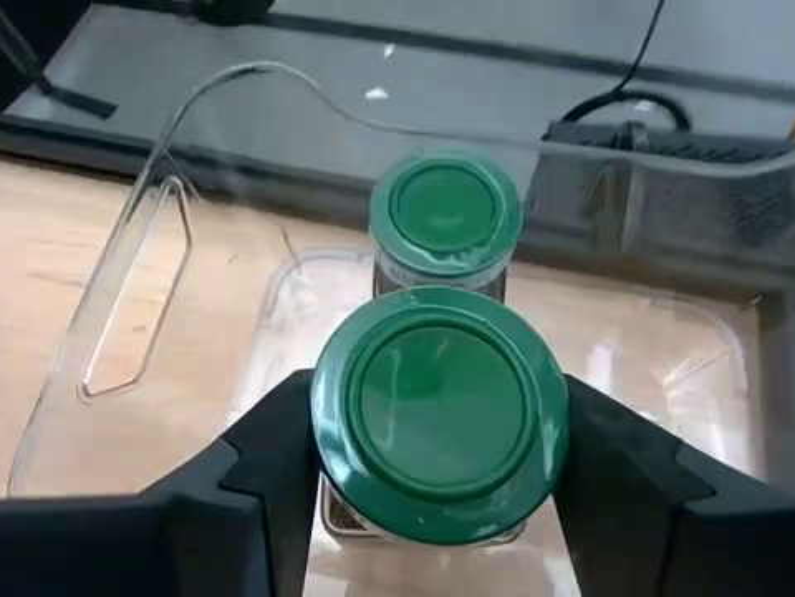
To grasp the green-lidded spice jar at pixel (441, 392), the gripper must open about 4.0 centimetres.
